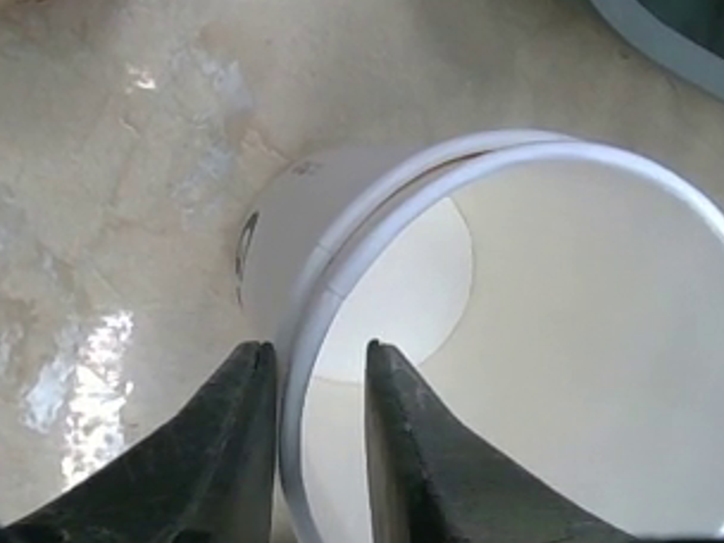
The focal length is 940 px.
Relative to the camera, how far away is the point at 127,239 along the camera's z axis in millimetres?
250

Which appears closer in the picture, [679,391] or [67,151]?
[679,391]

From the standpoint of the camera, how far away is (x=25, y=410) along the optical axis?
0.251 meters

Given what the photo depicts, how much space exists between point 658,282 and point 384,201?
0.061 m

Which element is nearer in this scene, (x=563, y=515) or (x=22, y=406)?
(x=563, y=515)

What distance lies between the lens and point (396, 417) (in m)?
0.108

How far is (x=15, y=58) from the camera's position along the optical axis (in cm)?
23.1

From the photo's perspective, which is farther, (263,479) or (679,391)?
(679,391)

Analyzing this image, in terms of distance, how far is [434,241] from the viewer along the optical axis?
0.248 meters

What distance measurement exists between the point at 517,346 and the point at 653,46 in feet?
0.244

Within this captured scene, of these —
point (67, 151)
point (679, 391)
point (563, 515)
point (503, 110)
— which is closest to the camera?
point (563, 515)

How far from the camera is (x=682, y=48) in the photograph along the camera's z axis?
0.215m

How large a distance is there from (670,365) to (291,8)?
0.449 feet

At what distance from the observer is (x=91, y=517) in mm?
78

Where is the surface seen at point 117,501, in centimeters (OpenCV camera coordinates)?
(-2.2, 2.0, 8.3)

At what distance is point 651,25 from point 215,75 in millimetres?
110

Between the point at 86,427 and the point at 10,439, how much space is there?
20mm

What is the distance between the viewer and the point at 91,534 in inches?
2.90

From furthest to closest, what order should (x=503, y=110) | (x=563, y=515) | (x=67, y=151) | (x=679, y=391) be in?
(x=503, y=110)
(x=67, y=151)
(x=679, y=391)
(x=563, y=515)

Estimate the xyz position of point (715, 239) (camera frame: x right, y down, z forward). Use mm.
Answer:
(60, -6, 162)

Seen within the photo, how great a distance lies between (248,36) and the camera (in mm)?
248

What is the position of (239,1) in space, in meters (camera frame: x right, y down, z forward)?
(-0.032, -0.071, 0.245)
